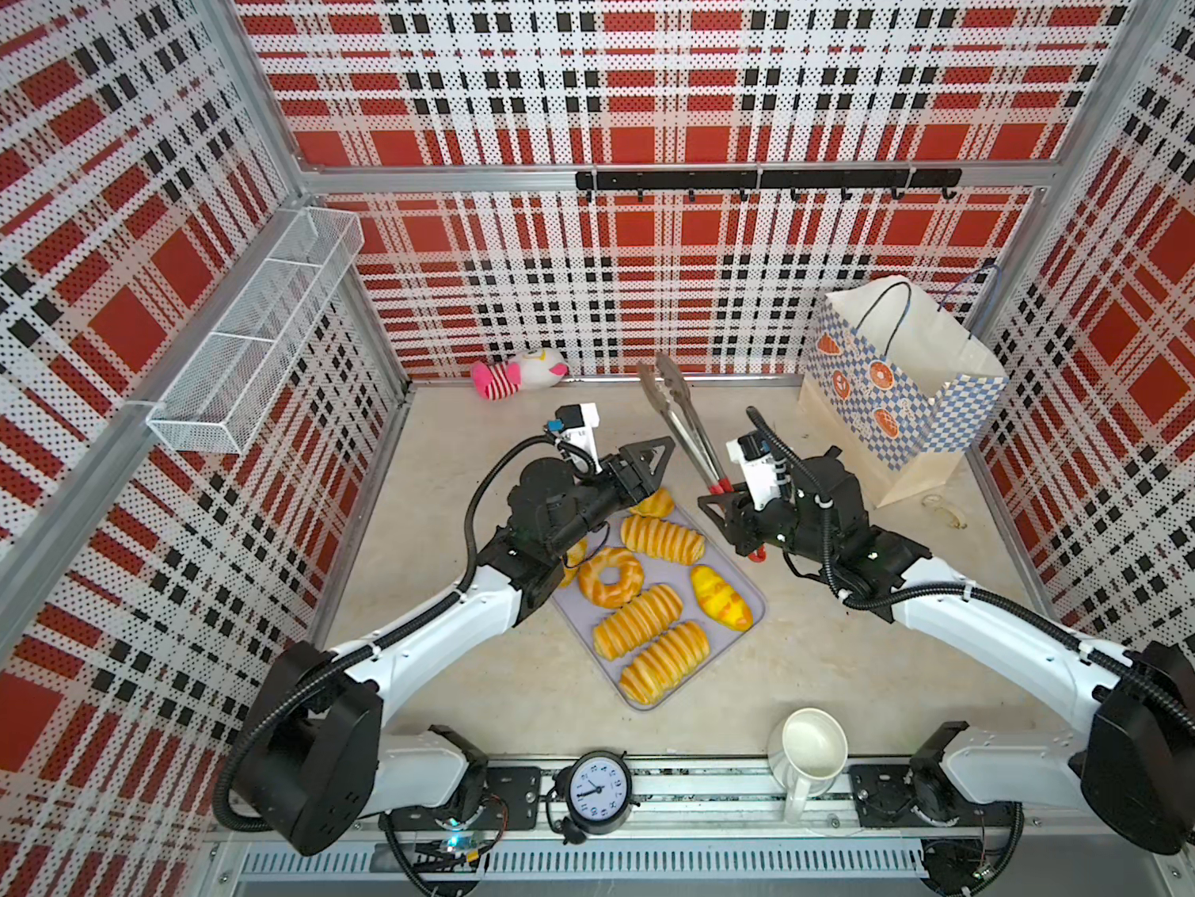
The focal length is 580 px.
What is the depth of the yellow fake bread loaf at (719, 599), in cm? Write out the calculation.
Actual span ≈ 12.7 cm
Endpoints: (689, 569), (749, 629)
Span in pixels = √((749 - 689)² + (629 - 569)²) = 85 px
Depth = focal length × actual span / span in pixels = 580 × 12.7 / 85 = 86.7 cm
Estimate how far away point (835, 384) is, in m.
1.025
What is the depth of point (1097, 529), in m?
0.875
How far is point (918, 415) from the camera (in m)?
0.868
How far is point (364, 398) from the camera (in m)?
1.153
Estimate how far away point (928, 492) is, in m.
1.048
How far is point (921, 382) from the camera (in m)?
0.852
